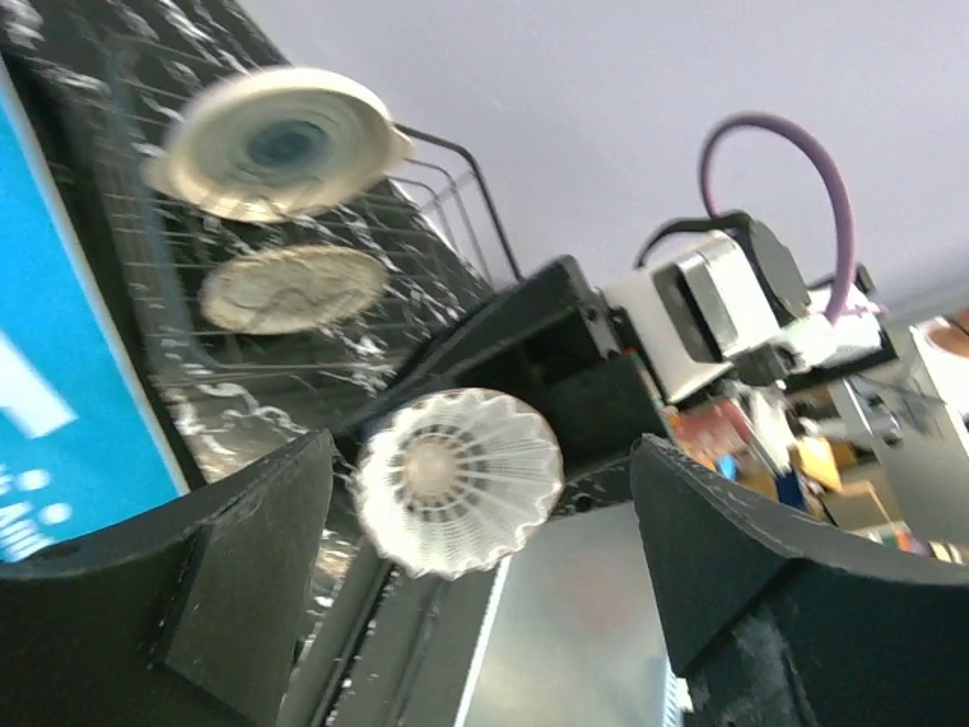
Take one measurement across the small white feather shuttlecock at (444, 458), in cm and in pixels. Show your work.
True size ≈ 5.9 cm
Edge pixels: (412, 405), (504, 555)
Size in the image = sqrt((504 - 412)^2 + (555 - 405)^2) = 176 px
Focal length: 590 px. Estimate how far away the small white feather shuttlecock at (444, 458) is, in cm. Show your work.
Depth = focal length * true size / size in the image = 590 * 5.9 / 176 = 19.8 cm
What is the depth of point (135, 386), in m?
0.416
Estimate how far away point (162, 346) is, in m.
0.449
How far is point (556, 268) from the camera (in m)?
0.242
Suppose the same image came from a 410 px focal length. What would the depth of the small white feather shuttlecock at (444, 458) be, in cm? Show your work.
Depth = focal length * true size / size in the image = 410 * 5.9 / 176 = 13.7 cm
